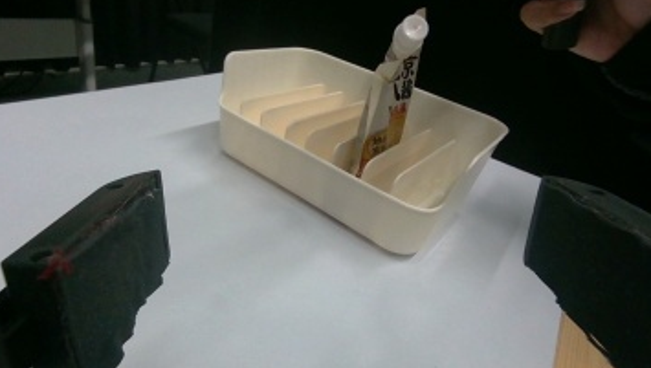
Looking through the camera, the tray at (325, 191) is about 0.32 meters away.
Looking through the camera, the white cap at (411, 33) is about 0.26 meters away.
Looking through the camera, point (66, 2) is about 1.64 meters away.
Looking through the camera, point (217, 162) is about 0.37 meters away.
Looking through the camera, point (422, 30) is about 0.26 meters away.
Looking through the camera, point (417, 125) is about 0.39 meters away.
